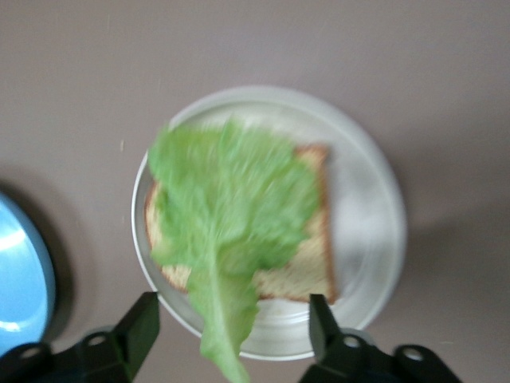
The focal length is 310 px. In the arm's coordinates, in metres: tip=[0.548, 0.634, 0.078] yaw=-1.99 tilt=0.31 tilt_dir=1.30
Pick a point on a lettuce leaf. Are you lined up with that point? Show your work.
Lettuce leaf: pixel (232, 227)
Spot straight below the gripper: (264, 266)
Error right in the picture: about -0.014 m
Error up in the picture: about 0.033 m
Picture right, in the arm's axes = (cos(yaw), sin(yaw)) = (cos(-1.99), sin(-1.99)) = (-0.407, -0.913)
Picture up, in the arm's axes = (-sin(yaw), cos(yaw)) = (0.913, -0.407)
Move = error right * picture right + error up * picture up = -0.014 * (-0.407, -0.913) + 0.033 * (0.913, -0.407) = (0.036, -0.001) m
New position = tip + move = (0.548, 0.634) + (0.036, -0.001) = (0.584, 0.633) m
Distance to move = sqrt(0.036^2 + (-0.001)^2) = 0.036 m
Lined up (within 0.02 m)? 0.036 >= 0.02, so no
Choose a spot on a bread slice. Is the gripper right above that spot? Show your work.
Bread slice: pixel (307, 255)
Spot straight below the gripper: (264, 266)
Error right in the picture: about 0.028 m
Error up in the picture: about 0.007 m
Picture right, in the arm's axes = (cos(yaw), sin(yaw)) = (cos(-1.99), sin(-1.99)) = (-0.407, -0.913)
Picture up, in the arm's axes = (-sin(yaw), cos(yaw)) = (0.913, -0.407)
Move = error right * picture right + error up * picture up = 0.028 * (-0.407, -0.913) + 0.007 * (0.913, -0.407) = (-0.005, -0.028) m
New position = tip + move = (0.548, 0.634) + (-0.005, -0.028) = (0.543, 0.606) m
Distance to move = sqrt((-0.005)^2 + (-0.028)^2) = 0.028 m
Lined up (within 0.02 m)? 0.028 >= 0.02, so no
